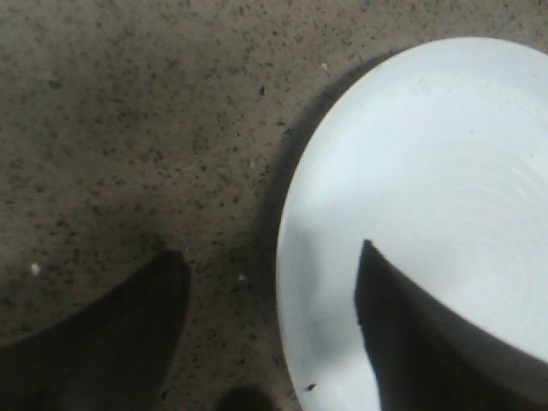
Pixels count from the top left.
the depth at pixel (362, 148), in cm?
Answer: 16.4 cm.
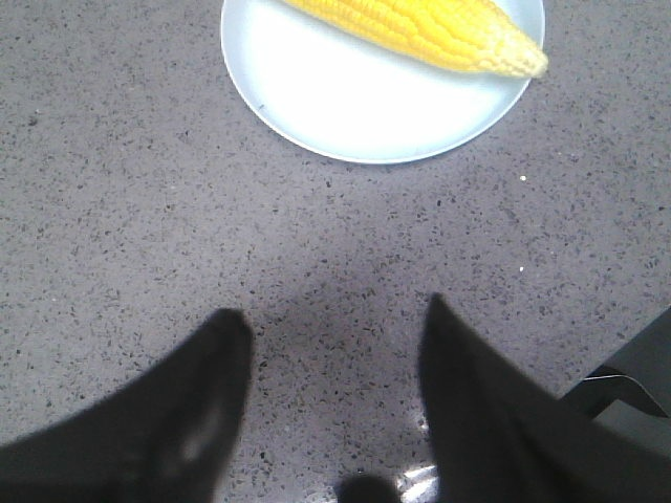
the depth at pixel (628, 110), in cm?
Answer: 29.2 cm.
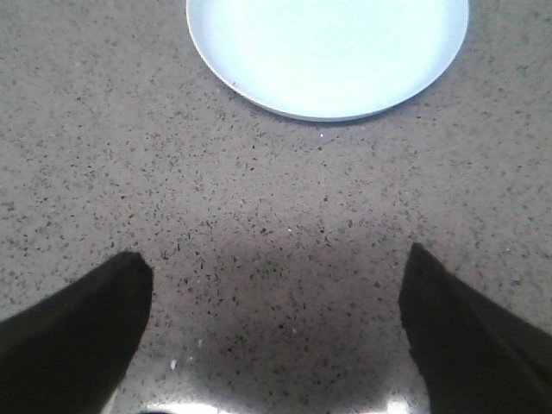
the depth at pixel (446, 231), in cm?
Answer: 23.8 cm.
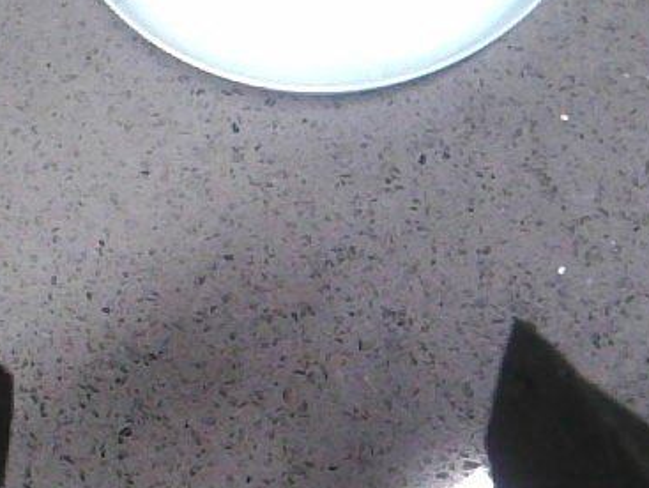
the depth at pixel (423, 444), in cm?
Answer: 26.0 cm.
